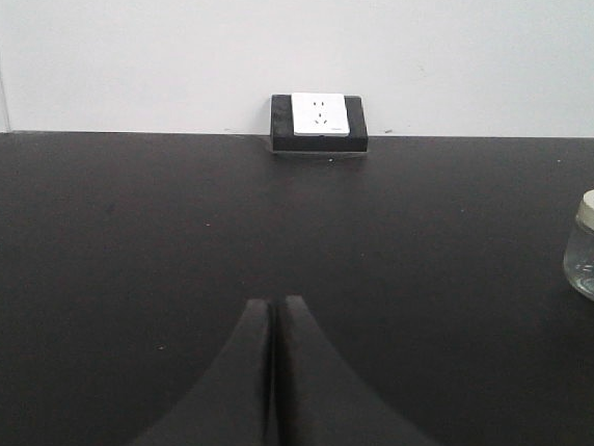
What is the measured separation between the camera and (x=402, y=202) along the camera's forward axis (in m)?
0.622

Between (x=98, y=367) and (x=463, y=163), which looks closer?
(x=98, y=367)

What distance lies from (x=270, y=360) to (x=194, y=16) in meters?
0.760

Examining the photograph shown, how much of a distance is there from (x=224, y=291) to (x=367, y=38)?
1.762 feet

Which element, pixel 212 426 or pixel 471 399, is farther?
pixel 471 399

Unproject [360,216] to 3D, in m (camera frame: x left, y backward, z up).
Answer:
(-0.071, -0.578, 0.007)

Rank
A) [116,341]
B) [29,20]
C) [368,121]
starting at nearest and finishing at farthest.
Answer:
[116,341] → [29,20] → [368,121]

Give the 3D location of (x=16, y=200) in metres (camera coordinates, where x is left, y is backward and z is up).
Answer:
(0.316, -0.568, 0.026)

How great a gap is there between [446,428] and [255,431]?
282 millimetres

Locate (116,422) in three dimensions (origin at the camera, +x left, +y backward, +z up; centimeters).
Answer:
(10.6, -30.3, -11.7)

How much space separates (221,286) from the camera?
438mm

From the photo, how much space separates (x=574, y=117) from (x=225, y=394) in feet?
3.213

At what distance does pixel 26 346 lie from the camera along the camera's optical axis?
1.162 ft

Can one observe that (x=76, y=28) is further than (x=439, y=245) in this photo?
Yes

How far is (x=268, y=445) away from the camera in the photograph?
293 mm

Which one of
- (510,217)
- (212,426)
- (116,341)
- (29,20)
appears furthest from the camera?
(29,20)

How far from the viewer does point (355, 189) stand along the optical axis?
0.654 m

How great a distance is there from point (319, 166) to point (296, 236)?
0.216m

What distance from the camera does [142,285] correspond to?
43.2cm

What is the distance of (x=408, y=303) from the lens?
0.432 metres

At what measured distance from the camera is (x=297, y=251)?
0.500m

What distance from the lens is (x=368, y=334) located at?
0.393 m

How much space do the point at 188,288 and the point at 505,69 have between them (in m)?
0.673
